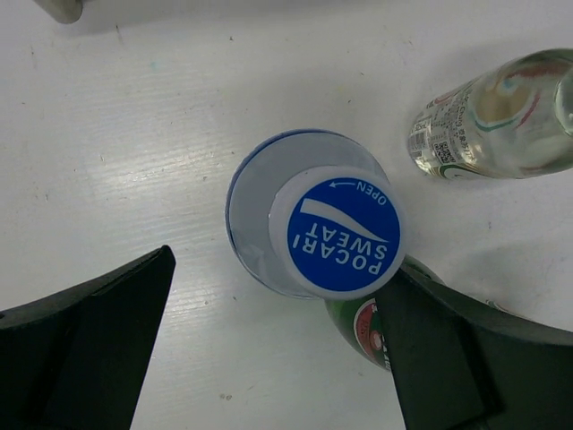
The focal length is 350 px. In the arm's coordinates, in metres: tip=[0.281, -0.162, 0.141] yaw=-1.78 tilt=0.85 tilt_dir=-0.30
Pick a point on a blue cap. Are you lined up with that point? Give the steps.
Blue cap: pixel (345, 235)
Spot straight below the gripper: (271, 258)
Error right in the image ≈ 0.011 m
Error up in the image ≈ 0.017 m
Image right, in the arm's axes = (cos(yaw), sin(yaw)) = (cos(-1.78), sin(-1.78)) = (-0.208, -0.978)
Image up, in the arm's axes = (-sin(yaw), cos(yaw)) = (0.978, -0.208)
Move = error right × image right + error up × image up = 0.011 × (-0.208, -0.978) + 0.017 × (0.978, -0.208) = (0.014, -0.014) m
Goal = tip + move = (0.281, -0.162) + (0.014, -0.014) = (0.295, -0.176) m
Length of the move = √(0.014² + (-0.014)²) = 0.01980 m
Lined up (within 0.02 m)? 0.01980 < 0.02, so yes
